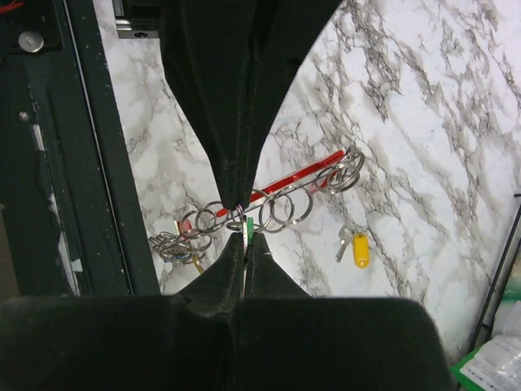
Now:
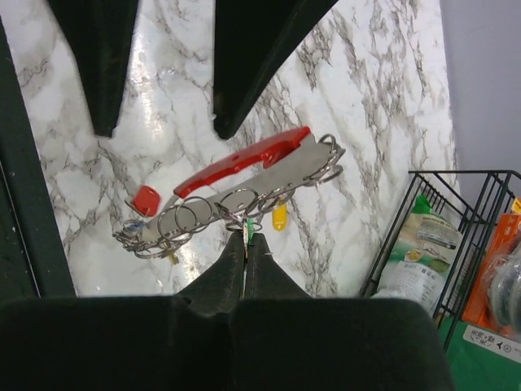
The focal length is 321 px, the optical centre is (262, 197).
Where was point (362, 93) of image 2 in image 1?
[442, 117]
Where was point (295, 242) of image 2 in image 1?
[382, 280]
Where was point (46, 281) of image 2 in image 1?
hidden
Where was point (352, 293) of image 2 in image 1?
[458, 340]
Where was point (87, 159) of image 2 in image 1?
[177, 207]
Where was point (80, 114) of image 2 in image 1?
[172, 170]
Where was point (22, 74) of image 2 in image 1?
[129, 143]
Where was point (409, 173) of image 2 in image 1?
[516, 196]
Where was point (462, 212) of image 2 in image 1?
out of view
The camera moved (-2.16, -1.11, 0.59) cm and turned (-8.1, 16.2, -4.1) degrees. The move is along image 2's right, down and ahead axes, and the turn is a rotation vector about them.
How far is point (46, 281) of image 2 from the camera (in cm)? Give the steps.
Same point in image 1: hidden, so can't triangulate
Depth by eye ≈ 36.2 cm
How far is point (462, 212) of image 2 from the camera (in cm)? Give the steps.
Same point in image 1: out of view, so can't triangulate
Depth by eye ≈ 65.4 cm
